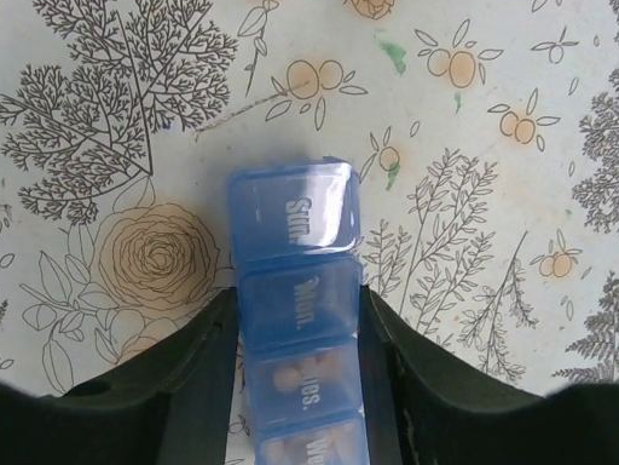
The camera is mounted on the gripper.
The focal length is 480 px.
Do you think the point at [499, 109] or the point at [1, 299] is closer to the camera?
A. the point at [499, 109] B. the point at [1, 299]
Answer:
B. the point at [1, 299]
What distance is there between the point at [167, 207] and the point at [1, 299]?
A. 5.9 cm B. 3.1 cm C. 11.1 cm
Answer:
A. 5.9 cm
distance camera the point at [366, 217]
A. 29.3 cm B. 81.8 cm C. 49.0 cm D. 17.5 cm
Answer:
D. 17.5 cm
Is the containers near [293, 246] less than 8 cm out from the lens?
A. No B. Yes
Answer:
A. No
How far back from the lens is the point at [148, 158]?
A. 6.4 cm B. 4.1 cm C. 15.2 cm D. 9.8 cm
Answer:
C. 15.2 cm
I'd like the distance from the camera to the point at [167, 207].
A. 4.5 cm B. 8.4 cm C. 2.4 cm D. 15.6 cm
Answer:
D. 15.6 cm
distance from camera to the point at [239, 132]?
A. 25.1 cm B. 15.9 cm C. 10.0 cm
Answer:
B. 15.9 cm
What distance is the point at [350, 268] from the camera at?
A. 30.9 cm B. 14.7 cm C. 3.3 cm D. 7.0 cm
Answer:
B. 14.7 cm
